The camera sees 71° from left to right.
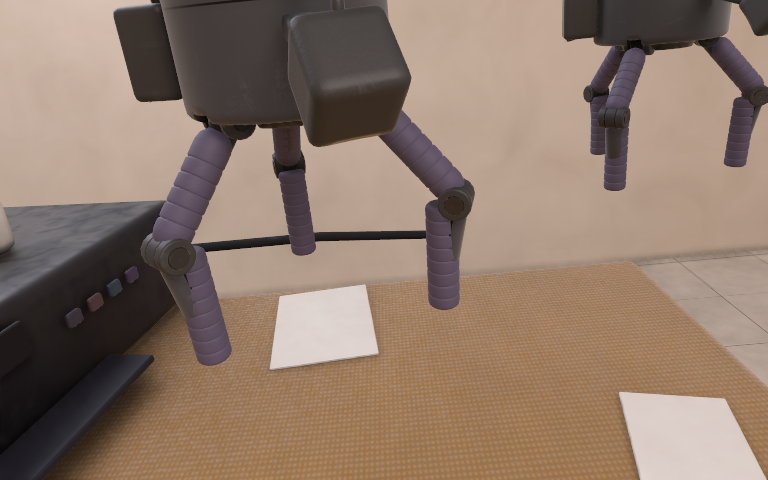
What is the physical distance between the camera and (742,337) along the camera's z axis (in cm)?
181.3

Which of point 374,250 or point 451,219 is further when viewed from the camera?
point 374,250

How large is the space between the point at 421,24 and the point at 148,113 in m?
1.119

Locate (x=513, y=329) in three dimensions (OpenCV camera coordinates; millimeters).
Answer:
(135, 93, 568)

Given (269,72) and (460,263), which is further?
(460,263)

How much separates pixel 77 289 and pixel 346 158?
69.10 inches

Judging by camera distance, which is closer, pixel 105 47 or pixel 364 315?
pixel 364 315

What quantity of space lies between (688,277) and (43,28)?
8.841ft

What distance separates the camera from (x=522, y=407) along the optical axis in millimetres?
455

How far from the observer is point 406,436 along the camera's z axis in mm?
437

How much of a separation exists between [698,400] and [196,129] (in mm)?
2081

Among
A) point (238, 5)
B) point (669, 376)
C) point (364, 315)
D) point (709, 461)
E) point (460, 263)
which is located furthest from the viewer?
point (460, 263)

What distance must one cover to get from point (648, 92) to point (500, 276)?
71.58 inches

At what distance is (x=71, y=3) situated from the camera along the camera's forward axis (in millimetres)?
1996

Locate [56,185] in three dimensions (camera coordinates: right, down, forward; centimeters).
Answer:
(-135.5, -22.5, 224.9)

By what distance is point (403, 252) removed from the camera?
93.66 inches

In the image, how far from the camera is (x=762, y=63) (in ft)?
6.898

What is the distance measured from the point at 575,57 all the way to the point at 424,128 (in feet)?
2.076

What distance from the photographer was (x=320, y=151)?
2.210m

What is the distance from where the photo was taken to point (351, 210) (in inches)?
90.73

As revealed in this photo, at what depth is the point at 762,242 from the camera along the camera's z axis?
2.381 metres

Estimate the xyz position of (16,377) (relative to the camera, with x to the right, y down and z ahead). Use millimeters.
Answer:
(-301, 112, 445)

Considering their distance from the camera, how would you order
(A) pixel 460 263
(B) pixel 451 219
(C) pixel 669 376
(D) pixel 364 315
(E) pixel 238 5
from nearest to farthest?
(E) pixel 238 5, (B) pixel 451 219, (C) pixel 669 376, (D) pixel 364 315, (A) pixel 460 263
